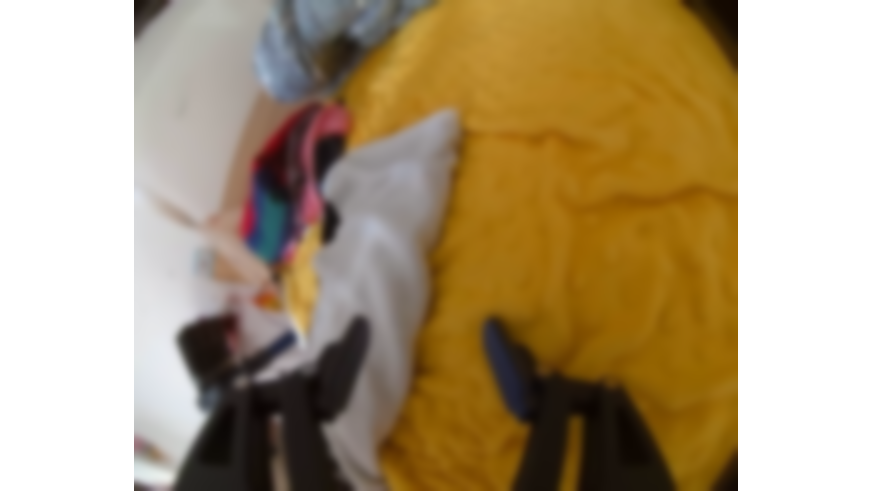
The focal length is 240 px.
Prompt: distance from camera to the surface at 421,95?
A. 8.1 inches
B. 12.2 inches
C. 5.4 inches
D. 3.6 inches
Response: A

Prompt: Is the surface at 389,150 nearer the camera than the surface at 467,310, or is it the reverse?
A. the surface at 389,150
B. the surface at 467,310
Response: B

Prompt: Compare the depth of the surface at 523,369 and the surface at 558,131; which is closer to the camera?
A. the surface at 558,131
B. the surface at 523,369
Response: B

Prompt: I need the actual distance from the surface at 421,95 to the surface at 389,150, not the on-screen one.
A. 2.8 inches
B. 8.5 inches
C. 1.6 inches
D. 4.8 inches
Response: A

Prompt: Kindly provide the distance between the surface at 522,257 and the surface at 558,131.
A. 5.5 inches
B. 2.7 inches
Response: B

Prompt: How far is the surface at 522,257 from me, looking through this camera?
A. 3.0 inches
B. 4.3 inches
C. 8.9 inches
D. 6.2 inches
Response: B

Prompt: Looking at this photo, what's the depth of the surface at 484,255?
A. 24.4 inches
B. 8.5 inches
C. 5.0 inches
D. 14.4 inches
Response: C

